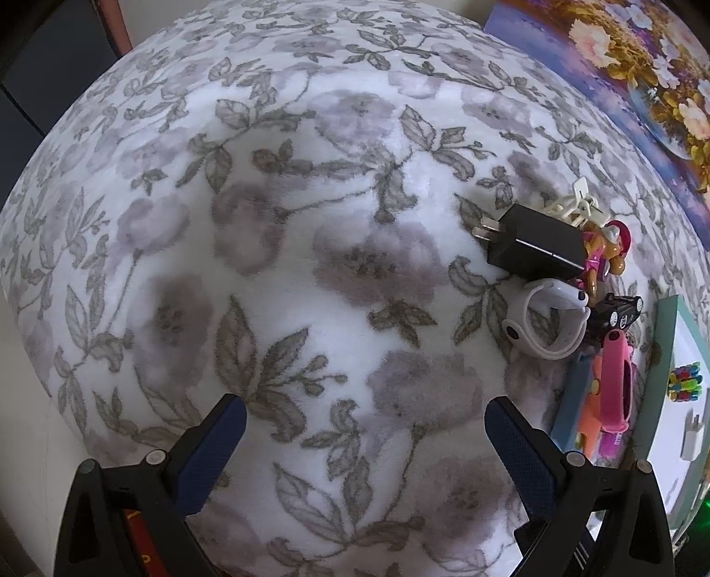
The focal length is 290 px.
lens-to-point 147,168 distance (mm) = 169
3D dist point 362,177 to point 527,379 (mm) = 164
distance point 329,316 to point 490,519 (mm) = 164
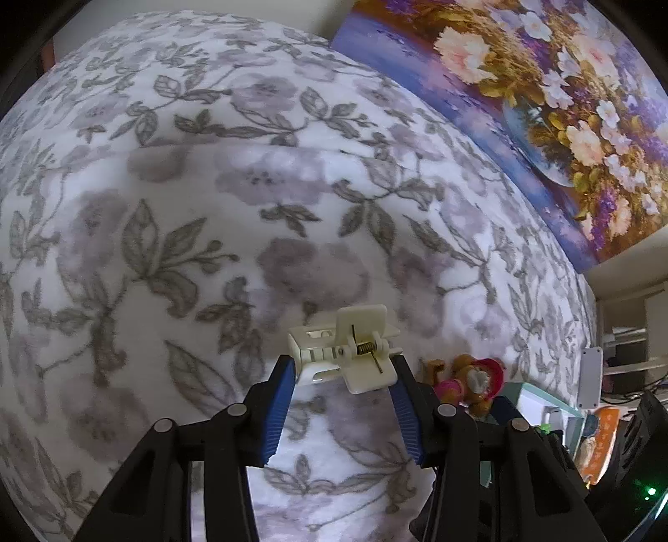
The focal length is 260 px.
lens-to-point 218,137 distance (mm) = 147
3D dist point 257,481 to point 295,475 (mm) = 23
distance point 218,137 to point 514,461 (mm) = 235
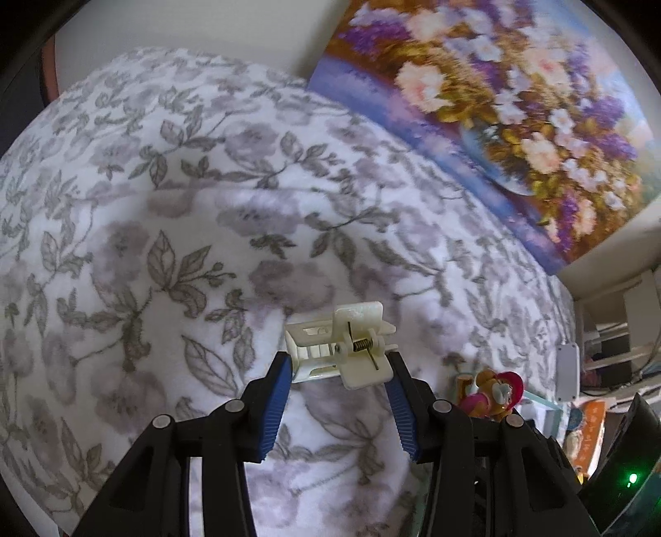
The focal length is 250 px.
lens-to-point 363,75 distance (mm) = 262
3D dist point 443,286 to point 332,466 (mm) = 213
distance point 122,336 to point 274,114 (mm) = 295
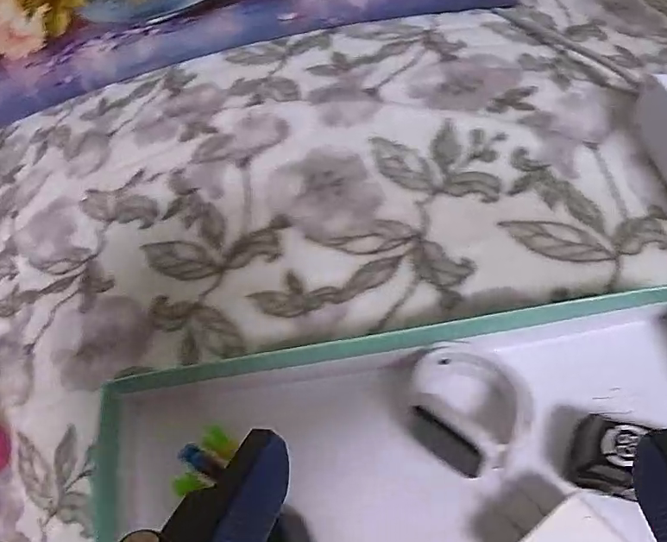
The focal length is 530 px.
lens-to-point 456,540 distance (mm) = 199
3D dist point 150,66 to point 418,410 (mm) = 379
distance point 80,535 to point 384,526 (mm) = 171
